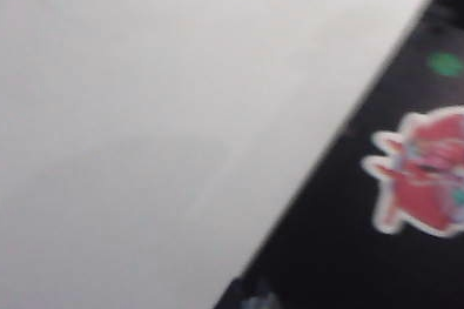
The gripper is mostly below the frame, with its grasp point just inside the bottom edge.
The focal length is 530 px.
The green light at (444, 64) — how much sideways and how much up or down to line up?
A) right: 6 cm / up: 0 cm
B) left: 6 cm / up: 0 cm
A)
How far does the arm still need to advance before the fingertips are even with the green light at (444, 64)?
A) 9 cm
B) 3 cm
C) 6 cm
A)
